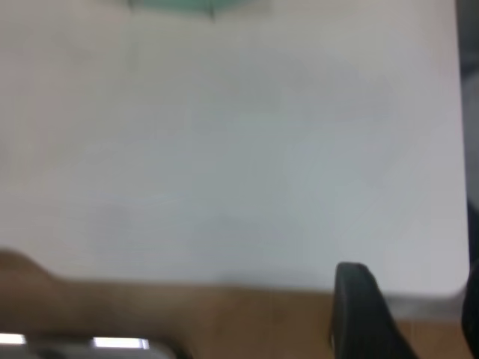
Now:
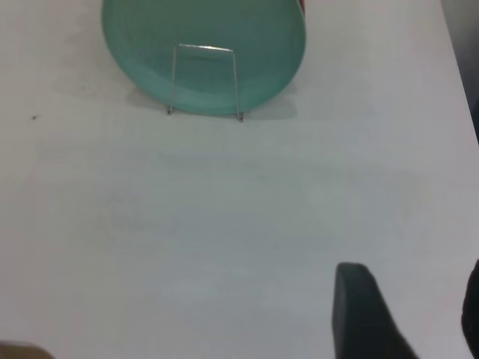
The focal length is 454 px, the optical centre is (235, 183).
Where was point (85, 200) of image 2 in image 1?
[45, 104]
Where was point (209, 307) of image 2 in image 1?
[179, 214]
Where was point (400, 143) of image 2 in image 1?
[379, 38]
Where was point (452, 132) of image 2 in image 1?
[436, 24]
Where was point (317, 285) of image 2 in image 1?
[282, 192]
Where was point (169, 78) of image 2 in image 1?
out of view
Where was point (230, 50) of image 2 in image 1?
out of view
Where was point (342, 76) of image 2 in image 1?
out of view
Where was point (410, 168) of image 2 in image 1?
[386, 67]
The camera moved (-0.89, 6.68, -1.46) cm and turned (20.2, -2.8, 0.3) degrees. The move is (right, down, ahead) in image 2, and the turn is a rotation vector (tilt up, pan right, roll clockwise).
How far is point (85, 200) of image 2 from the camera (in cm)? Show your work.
Match in image 1: (45, 104)
Lens distortion: small
Corrected for the turn = (45, 104) rotated by (-20.2, 2.8, -0.3) degrees = (70, 267)
Disparity in y = 267 - 200 = 67 px
Pixels from centre = 267 - 183 = 84 px
Depth = (focal length * move down - pixels from centre * move ahead) / disparity = (454 * 6.68 - 84 * (-1.46)) / 67 = (3032.72 - (-122.64)) / 67 = 3155.36 / 67 = 47.1 cm
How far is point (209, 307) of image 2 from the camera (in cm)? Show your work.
Match in image 1: (179, 214)
Lens distortion: small
Corrected for the turn = (179, 214) rotated by (-20.2, 2.8, -0.3) degrees = (198, 386)
Disparity in y = 386 - 307 = 79 px
Pixels from centre = 386 - 183 = 203 px
Depth = (focal length * move down - pixels from centre * move ahead) / disparity = (454 * 6.68 - 203 * (-1.46)) / 79 = (3032.72 - (-296.38)) / 79 = 3329.1 / 79 = 42.1 cm
